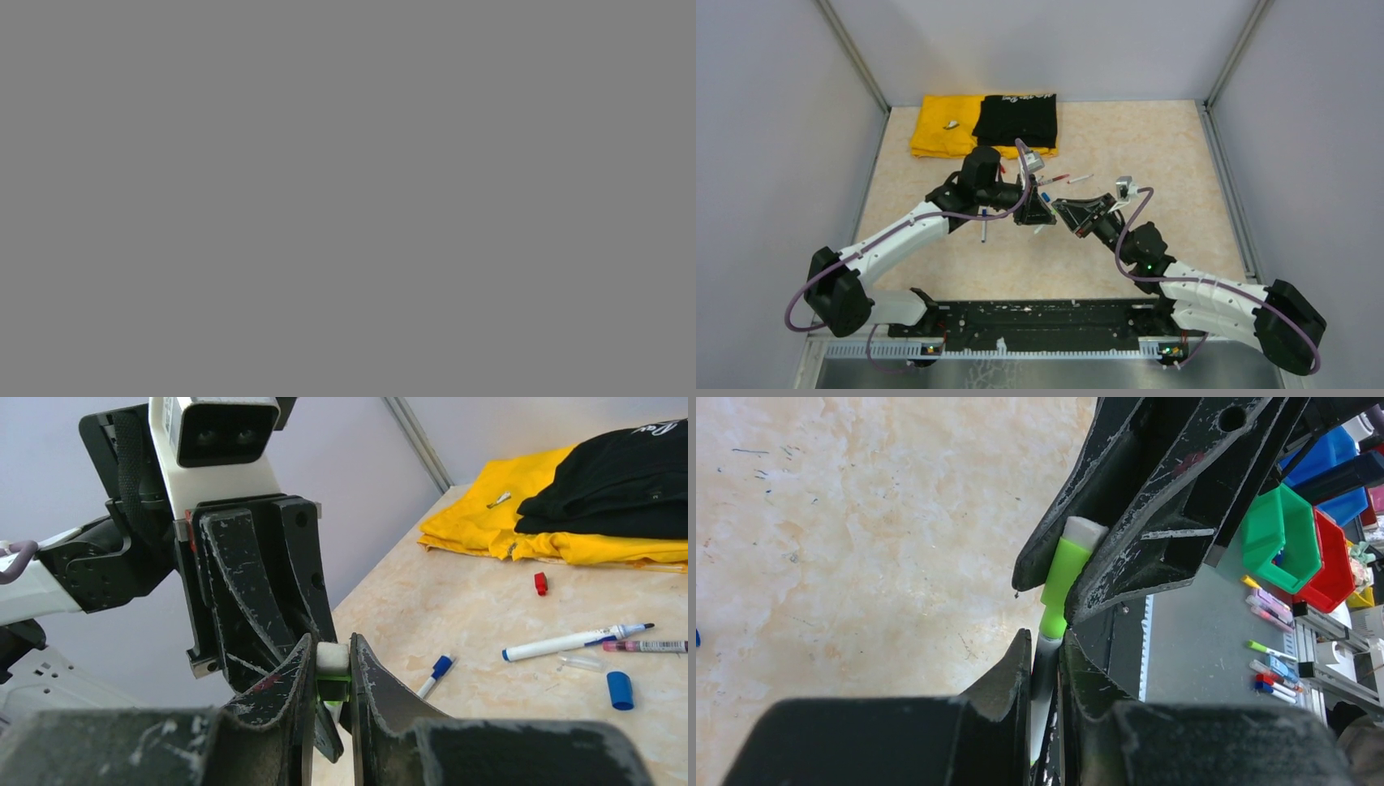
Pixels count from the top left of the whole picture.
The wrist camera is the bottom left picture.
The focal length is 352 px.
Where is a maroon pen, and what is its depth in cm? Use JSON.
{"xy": [648, 646], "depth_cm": 31.6}
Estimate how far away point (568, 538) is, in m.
0.438
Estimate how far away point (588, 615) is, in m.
0.385
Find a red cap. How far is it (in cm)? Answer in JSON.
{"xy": [540, 584], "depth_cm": 44.6}
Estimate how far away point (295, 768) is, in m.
0.065
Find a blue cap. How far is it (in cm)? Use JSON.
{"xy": [620, 691], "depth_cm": 29.9}
